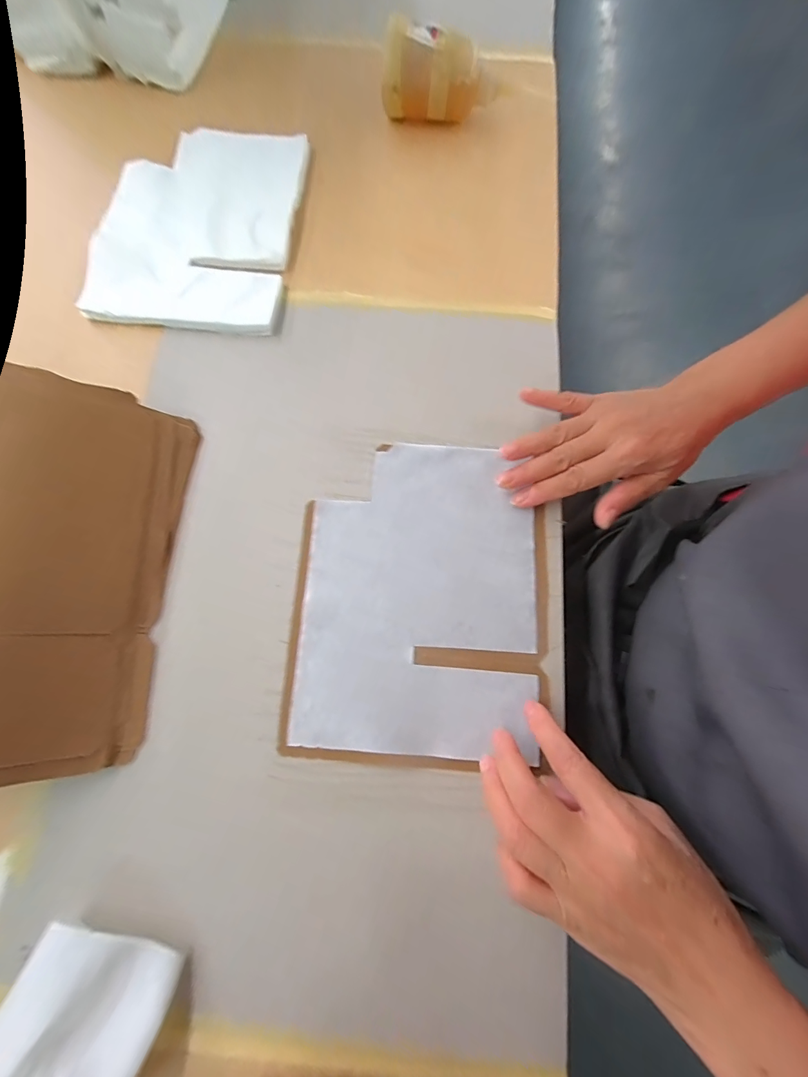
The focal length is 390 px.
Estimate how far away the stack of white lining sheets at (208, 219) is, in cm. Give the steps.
Edge pixels: (90, 238), (293, 237)
Physical size ≈ 19.9 cm
Size in pixels = √((293 - 90)² + (238 - 237)²) = 203 px
Depth = focal length · physical size / size in pixels = 390 · 19.9 / 203 = 38.2 cm
